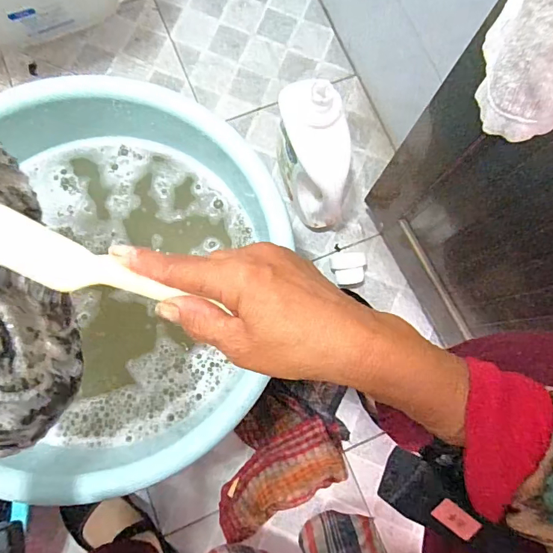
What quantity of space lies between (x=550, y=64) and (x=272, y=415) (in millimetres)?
615

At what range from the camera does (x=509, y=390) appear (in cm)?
22.0

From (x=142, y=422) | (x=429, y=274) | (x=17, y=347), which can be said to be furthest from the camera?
(x=429, y=274)

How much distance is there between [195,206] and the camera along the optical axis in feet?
1.85

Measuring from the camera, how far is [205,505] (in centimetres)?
69.6

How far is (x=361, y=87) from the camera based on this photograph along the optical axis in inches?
32.70

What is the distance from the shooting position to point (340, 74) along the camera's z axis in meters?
0.84

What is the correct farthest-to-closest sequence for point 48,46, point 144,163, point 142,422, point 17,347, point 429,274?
point 48,46 → point 429,274 → point 144,163 → point 142,422 → point 17,347

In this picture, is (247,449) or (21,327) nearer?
(21,327)

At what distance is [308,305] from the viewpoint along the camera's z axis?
23.2 centimetres

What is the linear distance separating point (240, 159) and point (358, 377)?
1.107 ft

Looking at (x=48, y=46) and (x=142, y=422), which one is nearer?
(x=142, y=422)

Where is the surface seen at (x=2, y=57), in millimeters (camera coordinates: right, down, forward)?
(-509, -408, 818)

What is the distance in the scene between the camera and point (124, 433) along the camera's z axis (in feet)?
1.68

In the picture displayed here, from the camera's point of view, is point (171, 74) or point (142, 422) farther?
point (171, 74)

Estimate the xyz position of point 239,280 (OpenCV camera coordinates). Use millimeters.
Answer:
(-20, 2, 234)

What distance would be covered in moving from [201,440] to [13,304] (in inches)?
9.54

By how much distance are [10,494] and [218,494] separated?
344mm

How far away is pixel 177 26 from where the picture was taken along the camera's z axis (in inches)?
32.88

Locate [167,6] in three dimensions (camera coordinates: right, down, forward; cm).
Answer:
(-21.1, -52.3, 84.1)

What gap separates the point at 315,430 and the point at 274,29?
29.07 inches

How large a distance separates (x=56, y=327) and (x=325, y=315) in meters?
0.18

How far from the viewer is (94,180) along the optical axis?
0.56 m
